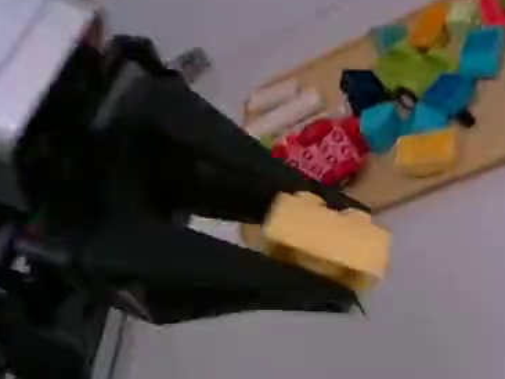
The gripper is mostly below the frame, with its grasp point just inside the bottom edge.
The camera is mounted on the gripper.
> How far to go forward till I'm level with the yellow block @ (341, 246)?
53 mm
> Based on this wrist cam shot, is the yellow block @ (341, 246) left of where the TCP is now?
nope
